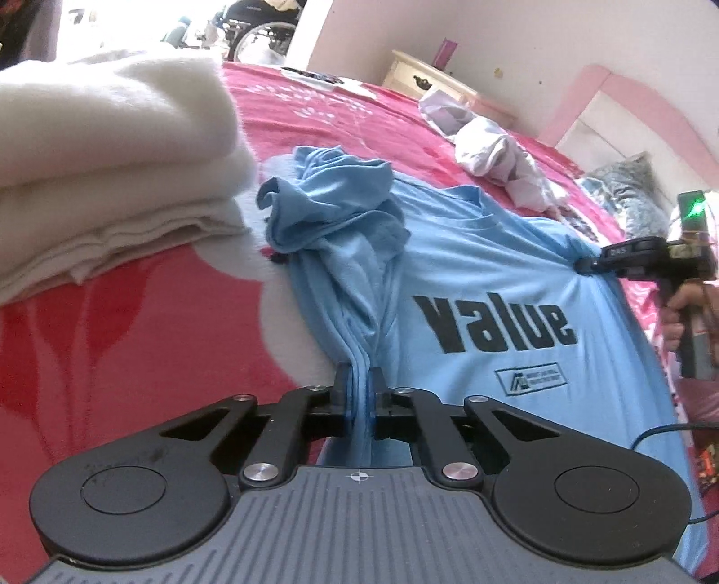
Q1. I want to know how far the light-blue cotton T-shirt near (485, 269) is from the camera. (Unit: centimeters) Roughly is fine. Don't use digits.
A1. twenty-seven centimetres

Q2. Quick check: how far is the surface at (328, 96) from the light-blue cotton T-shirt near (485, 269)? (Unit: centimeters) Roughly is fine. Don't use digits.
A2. thirty-nine centimetres

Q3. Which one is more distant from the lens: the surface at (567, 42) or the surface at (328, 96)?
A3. the surface at (567, 42)

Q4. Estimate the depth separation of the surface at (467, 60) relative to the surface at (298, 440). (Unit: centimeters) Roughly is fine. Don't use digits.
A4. one hundred thirty-three centimetres

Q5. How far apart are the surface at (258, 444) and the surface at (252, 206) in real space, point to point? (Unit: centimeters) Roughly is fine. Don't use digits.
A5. nineteen centimetres

